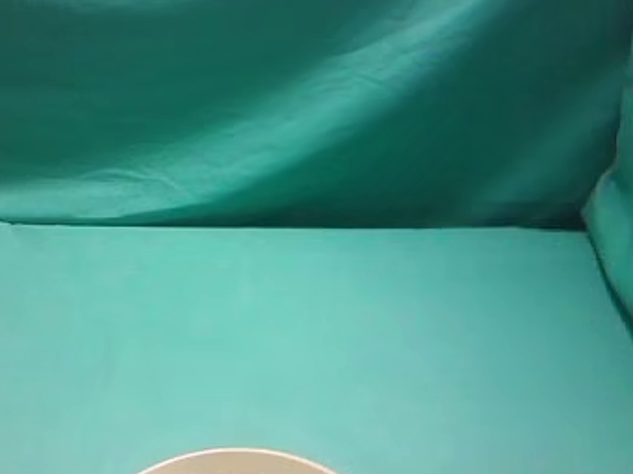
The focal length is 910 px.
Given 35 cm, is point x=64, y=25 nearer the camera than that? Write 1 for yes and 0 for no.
0
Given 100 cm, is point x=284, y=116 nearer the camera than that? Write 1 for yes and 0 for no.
1
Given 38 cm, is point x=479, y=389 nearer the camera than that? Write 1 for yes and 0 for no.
0
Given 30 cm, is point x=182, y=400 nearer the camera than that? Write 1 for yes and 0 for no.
0
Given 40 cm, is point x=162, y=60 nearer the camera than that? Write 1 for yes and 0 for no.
0
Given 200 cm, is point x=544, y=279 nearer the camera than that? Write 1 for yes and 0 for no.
1
